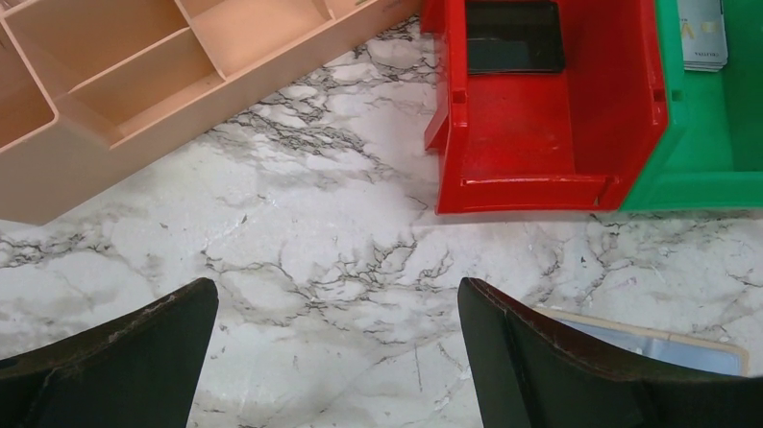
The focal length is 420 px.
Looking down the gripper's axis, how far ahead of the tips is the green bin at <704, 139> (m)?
0.167 m
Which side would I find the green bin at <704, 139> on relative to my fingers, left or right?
right
